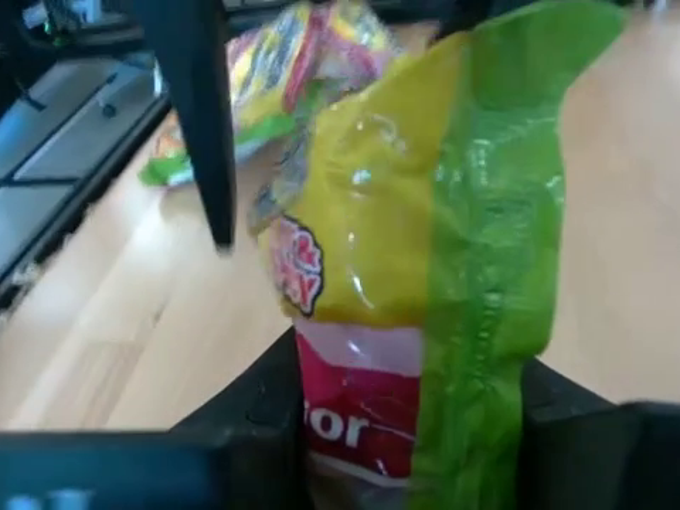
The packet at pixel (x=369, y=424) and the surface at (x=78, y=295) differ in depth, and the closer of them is the packet at pixel (x=369, y=424).
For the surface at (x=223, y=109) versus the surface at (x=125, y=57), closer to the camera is the surface at (x=223, y=109).
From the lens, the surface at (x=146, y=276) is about twenty-five centimetres away.
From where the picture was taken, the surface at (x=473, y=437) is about seven centimetres away.
